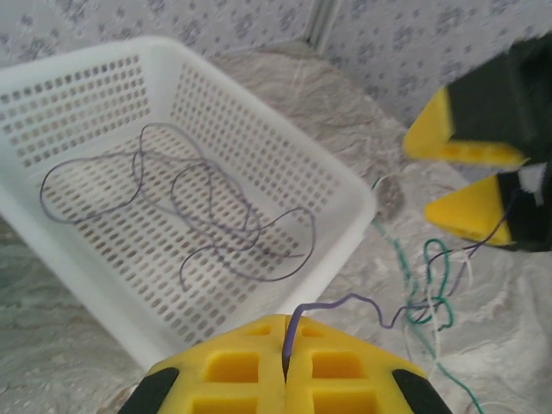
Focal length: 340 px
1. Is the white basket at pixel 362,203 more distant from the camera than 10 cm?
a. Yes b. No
a.
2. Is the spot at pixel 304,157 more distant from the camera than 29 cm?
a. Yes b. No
a.
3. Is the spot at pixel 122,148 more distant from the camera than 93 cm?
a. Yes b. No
b.
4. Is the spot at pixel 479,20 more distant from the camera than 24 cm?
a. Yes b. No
a.
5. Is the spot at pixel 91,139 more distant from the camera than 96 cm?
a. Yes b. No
b.
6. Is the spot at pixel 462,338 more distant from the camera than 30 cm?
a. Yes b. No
a.
